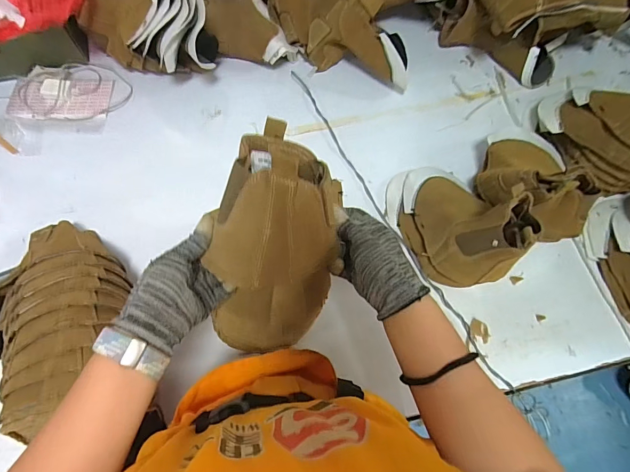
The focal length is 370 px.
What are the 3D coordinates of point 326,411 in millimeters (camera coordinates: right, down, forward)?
(8, 146, 312)

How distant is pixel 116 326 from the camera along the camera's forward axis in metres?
0.316

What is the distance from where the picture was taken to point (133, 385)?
0.307 metres

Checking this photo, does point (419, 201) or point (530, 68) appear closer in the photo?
point (419, 201)

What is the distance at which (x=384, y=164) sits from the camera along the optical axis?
796mm

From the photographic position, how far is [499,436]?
1.079 feet

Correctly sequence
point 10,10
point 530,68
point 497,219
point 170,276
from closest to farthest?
point 170,276 < point 497,219 < point 10,10 < point 530,68

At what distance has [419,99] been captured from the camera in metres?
0.900

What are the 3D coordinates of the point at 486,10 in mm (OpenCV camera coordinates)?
(352, -472, 824)

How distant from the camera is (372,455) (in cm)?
25.6

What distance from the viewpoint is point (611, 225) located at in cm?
76.2

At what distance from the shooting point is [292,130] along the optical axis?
837 mm

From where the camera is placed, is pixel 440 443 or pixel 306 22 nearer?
pixel 440 443

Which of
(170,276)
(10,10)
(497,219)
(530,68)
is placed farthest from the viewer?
(530,68)

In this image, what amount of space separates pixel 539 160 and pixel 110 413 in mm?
806

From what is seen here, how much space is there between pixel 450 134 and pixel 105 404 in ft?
2.670

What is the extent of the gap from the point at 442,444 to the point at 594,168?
65.5 centimetres

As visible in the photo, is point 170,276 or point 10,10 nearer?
point 170,276

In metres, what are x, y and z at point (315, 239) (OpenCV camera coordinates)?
(-0.002, 0.004, 0.381)

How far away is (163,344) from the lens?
331 millimetres

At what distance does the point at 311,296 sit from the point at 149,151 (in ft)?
1.806

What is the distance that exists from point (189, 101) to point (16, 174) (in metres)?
0.399

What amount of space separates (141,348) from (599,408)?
1.705 meters
